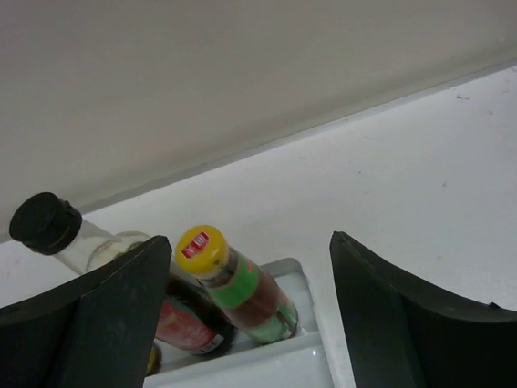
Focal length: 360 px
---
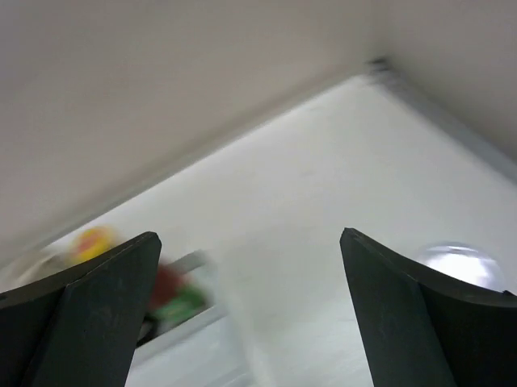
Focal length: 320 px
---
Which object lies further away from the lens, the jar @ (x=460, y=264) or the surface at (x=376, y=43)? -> the surface at (x=376, y=43)
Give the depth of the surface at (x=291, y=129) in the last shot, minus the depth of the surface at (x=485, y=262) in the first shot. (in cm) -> 18.9 centimeters
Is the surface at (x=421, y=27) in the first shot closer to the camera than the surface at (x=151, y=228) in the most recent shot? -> yes
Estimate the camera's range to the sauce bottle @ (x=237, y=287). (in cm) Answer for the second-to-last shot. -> 24.7 centimeters
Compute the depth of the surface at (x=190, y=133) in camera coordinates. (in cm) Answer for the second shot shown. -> 54.0 centimeters
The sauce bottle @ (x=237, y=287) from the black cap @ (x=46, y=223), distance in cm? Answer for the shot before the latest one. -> 12.4 centimeters
